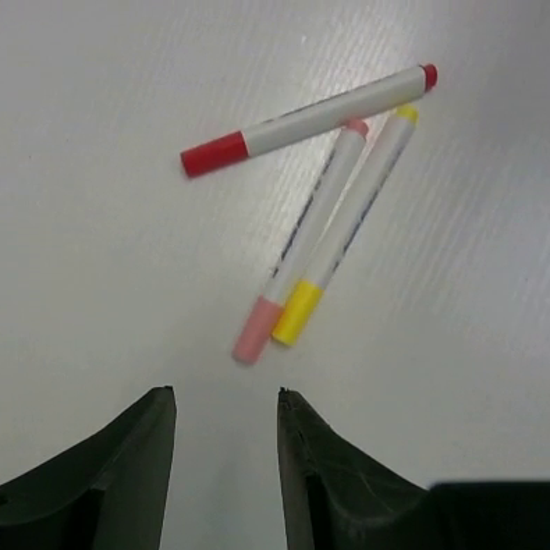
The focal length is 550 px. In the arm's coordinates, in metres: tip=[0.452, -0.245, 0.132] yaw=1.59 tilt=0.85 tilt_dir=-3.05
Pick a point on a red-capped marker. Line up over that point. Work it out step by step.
Red-capped marker: at (305, 120)
Where the gripper would land: (250, 366)
Error right in the image ≈ 0.027 m
Error up in the image ≈ 0.113 m
Image right, in the arm's axes = (cos(yaw), sin(yaw)) = (cos(1.59), sin(1.59)) = (-0.019, 1.000)
Image up, in the arm's axes = (-sin(yaw), cos(yaw)) = (-1.000, -0.019)
Move = error right × image right + error up × image up = 0.027 × (-0.019, 1.000) + 0.113 × (-1.000, -0.019) = (-0.114, 0.025) m
New position = tip + move = (0.452, -0.245) + (-0.114, 0.025) = (0.338, -0.220) m
Distance to move = √((-0.114)² + 0.025²) = 0.117 m
Lined up before moving (within 0.02 m)? 0.117 ≥ 0.02, so no
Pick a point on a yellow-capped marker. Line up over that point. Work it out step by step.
Yellow-capped marker: at (346, 230)
Where the gripper would land: (250, 366)
Error right in the image ≈ 0.045 m
Error up in the image ≈ 0.063 m
Image right, in the arm's axes = (cos(yaw), sin(yaw)) = (cos(1.59), sin(1.59)) = (-0.019, 1.000)
Image up, in the arm's axes = (-sin(yaw), cos(yaw)) = (-1.000, -0.019)
Move = error right × image right + error up × image up = 0.045 × (-0.019, 1.000) + 0.063 × (-1.000, -0.019) = (-0.064, 0.044) m
New position = tip + move = (0.452, -0.245) + (-0.064, 0.044) = (0.388, -0.201) m
Distance to move = √((-0.064)² + 0.044²) = 0.078 m
Lined up before moving (within 0.02 m)? 0.078 ≥ 0.02, so no
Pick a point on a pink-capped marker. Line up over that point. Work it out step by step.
Pink-capped marker: at (300, 248)
Where the gripper would land: (250, 366)
Error right in the image ≈ 0.024 m
Error up in the image ≈ 0.055 m
Image right, in the arm's axes = (cos(yaw), sin(yaw)) = (cos(1.59), sin(1.59)) = (-0.019, 1.000)
Image up, in the arm's axes = (-sin(yaw), cos(yaw)) = (-1.000, -0.019)
Move = error right × image right + error up × image up = 0.024 × (-0.019, 1.000) + 0.055 × (-1.000, -0.019) = (-0.055, 0.023) m
New position = tip + move = (0.452, -0.245) + (-0.055, 0.023) = (0.397, -0.222) m
Distance to move = √((-0.055)² + 0.023²) = 0.060 m
Lined up before moving (within 0.02 m)? 0.060 ≥ 0.02, so no
